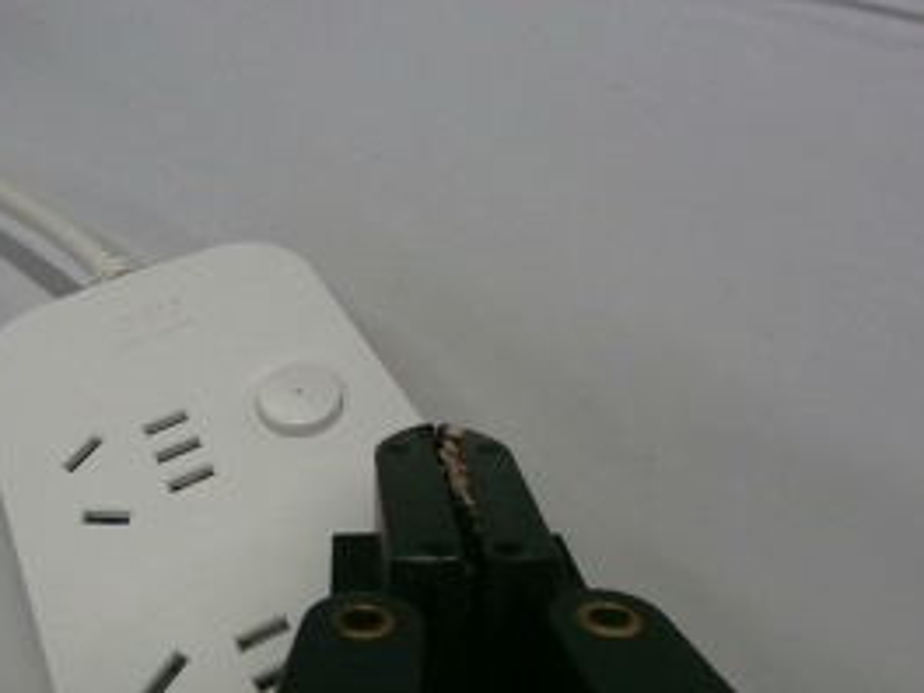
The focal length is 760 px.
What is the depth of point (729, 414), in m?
0.17
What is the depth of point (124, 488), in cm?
12.1
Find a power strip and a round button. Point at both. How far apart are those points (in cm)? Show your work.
Power strip: at (190, 393), depth ≈ 13.3 cm
Round button: at (302, 390), depth ≈ 13.0 cm
Difference across the image ≈ 2.0 cm
Depth difference = 13.3 - 13.0 = 0.3 cm
Total distance = sqrt(difference across the image^2 + depth difference^2) = sqrt(2.0^2 + 0.3^2) = 2.0 cm
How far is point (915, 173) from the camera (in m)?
0.22
